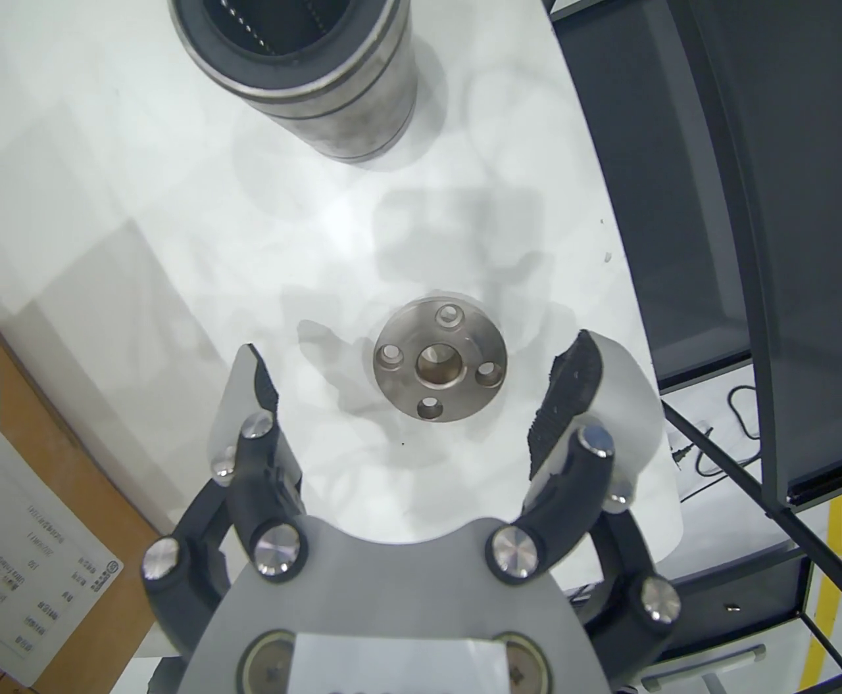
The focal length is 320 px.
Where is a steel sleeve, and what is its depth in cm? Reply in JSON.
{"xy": [295, 67], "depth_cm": 5.9}
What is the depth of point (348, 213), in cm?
13.4
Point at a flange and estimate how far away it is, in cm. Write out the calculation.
Position in the image: (439, 376)
Endpoints: (394, 314), (485, 405)
Apparent size = sqrt((485 - 394)^2 + (405 - 314)^2) = 129 px
Real size ≈ 5.7 cm
Distance from the camera = focal length * real size / apparent size = 320 * 5.7 / 129 = 14.1 cm
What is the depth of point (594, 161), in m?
0.12
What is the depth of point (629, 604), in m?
0.06
